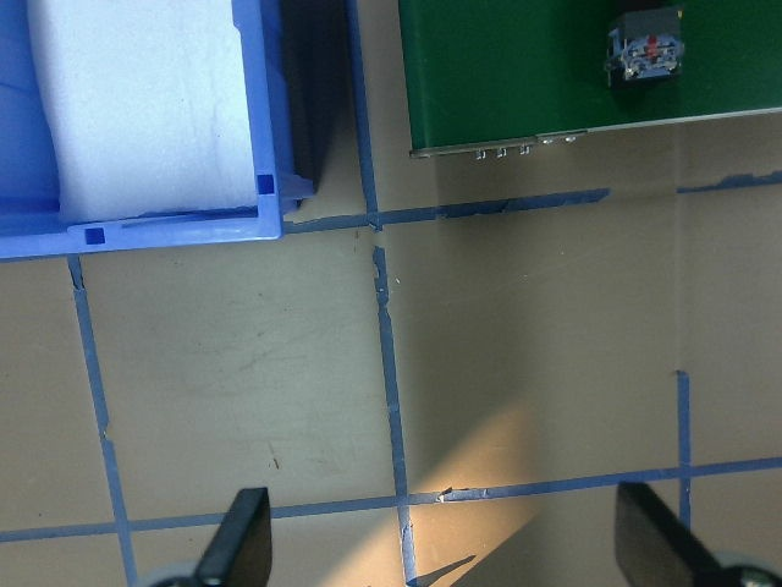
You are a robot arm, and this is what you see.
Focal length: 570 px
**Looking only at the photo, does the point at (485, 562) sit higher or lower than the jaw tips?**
lower

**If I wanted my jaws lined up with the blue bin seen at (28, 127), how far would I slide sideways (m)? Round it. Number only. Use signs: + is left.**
0.27

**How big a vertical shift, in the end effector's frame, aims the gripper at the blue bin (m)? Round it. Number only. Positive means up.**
0.15

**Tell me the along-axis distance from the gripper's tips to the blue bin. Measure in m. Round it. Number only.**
0.24

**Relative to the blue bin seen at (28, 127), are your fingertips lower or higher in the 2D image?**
lower

